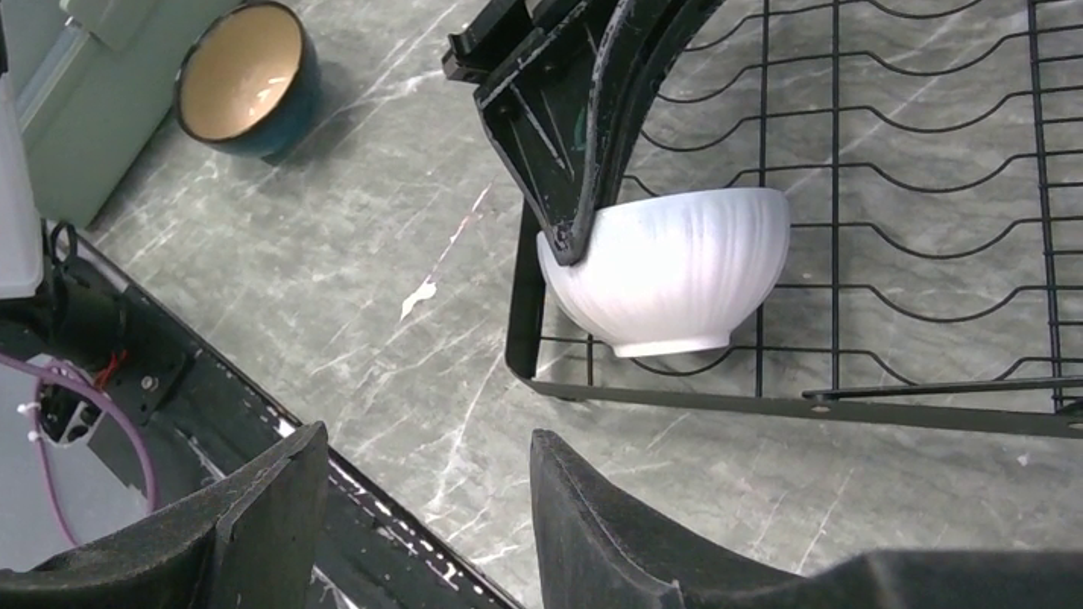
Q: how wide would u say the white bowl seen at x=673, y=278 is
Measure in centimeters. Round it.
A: roughly 7 cm
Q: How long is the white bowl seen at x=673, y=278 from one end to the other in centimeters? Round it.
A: roughly 10 cm
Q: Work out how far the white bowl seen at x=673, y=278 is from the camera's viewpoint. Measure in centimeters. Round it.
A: roughly 27 cm
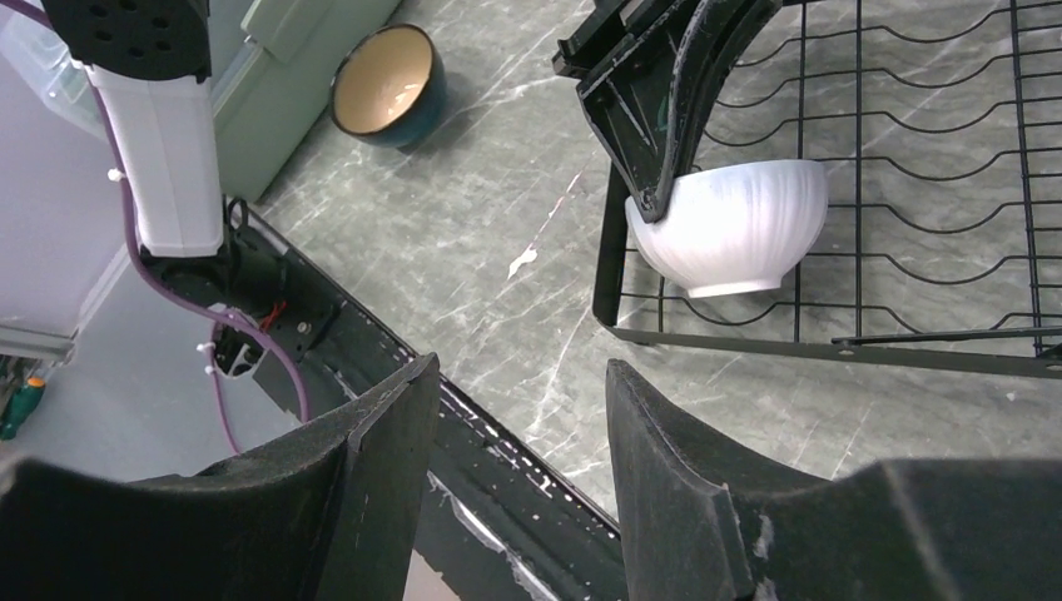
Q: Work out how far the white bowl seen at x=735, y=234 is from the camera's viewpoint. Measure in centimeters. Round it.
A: roughly 28 cm
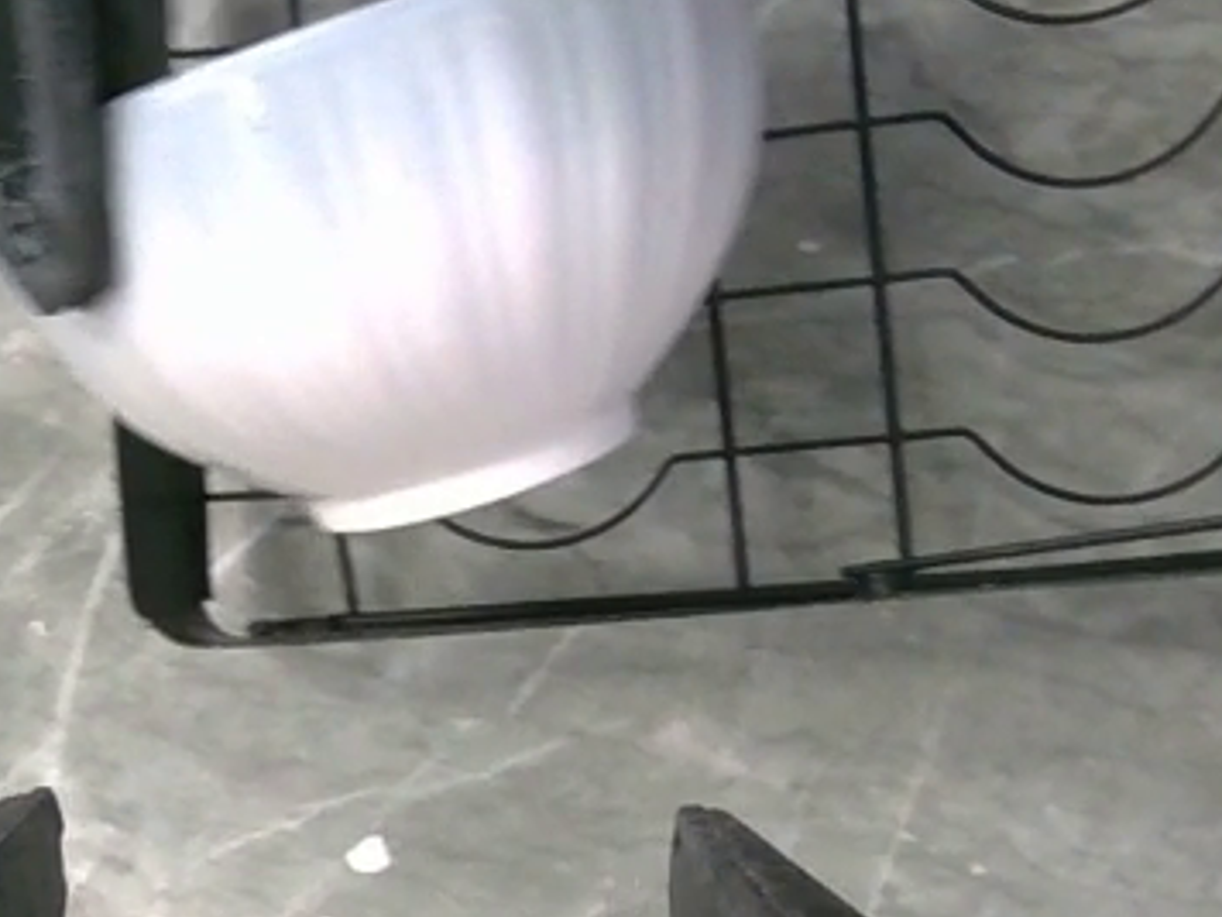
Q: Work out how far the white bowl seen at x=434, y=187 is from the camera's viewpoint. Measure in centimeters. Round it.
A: roughly 17 cm
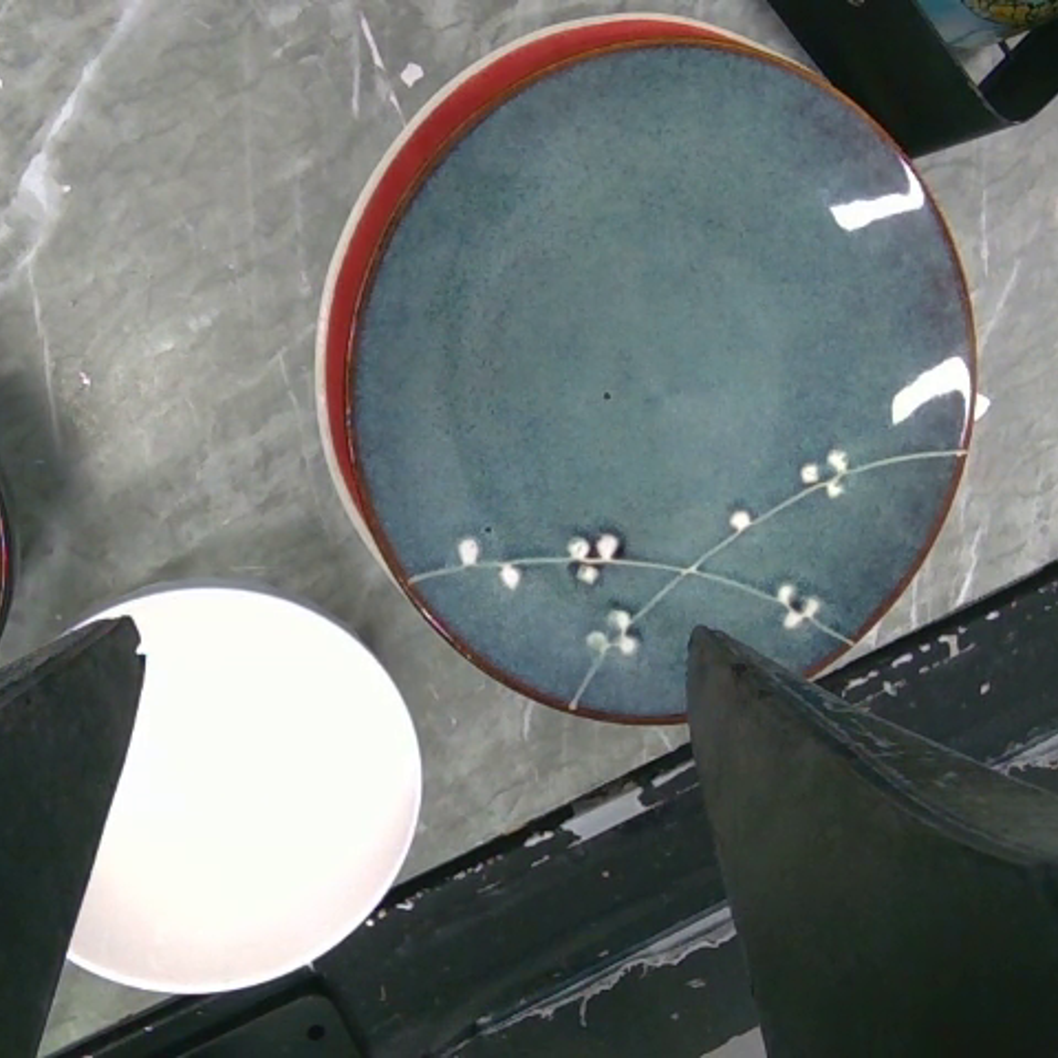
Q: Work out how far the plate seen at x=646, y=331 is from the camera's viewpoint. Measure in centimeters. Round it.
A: roughly 31 cm
